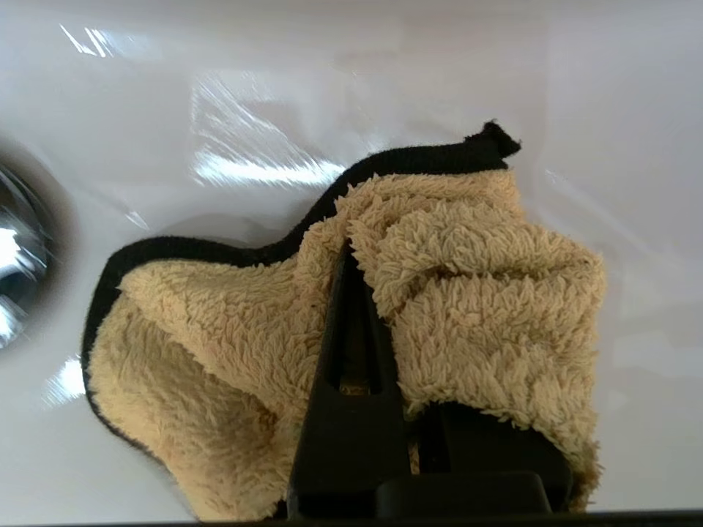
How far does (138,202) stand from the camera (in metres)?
0.146

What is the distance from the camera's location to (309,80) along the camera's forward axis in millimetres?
144

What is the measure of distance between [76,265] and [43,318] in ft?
0.066

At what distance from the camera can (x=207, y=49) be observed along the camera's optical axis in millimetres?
141

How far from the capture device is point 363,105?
5.75 inches

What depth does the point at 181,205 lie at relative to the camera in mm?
147

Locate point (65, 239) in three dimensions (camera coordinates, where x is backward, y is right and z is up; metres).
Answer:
(-0.147, -0.089, 0.007)

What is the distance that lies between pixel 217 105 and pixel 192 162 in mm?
19

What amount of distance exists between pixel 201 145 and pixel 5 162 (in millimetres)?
56

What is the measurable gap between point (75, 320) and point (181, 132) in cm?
6.9

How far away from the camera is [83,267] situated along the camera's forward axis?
0.149 m

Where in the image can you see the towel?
(474,293)

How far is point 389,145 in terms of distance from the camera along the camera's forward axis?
0.489 feet

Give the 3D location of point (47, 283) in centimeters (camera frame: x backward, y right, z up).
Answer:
(-14.8, -9.5, -0.6)

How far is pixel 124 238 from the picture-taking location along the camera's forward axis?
0.149 meters
